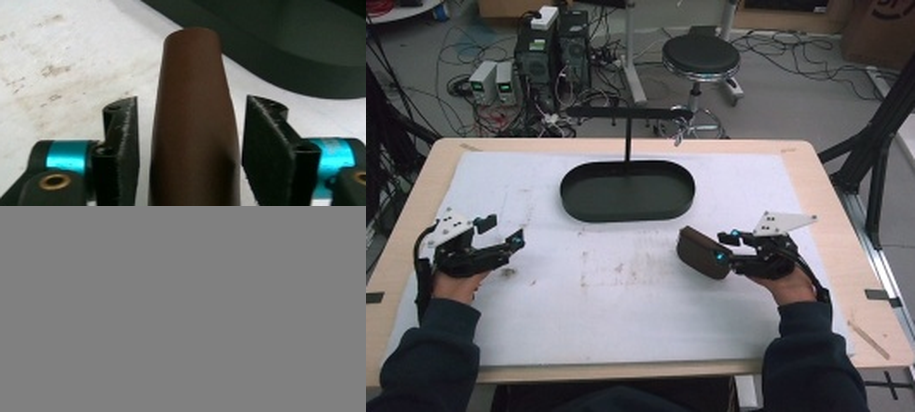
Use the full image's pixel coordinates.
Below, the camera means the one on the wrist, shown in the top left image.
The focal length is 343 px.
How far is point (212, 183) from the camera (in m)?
0.097
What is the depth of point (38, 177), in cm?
7.6
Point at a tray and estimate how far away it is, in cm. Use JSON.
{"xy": [305, 74], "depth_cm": 22.8}
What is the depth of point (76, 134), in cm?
21.9
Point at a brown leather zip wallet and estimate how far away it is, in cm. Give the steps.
Location: (193, 152)
Edge pixels: (151, 175), (239, 175)
Span in the image = 239 − 151 = 88 px
Physical span ≈ 2.8 cm
Depth = focal length × physical span ÷ span in the image = 343 × 2.8 ÷ 88 = 10.9 cm
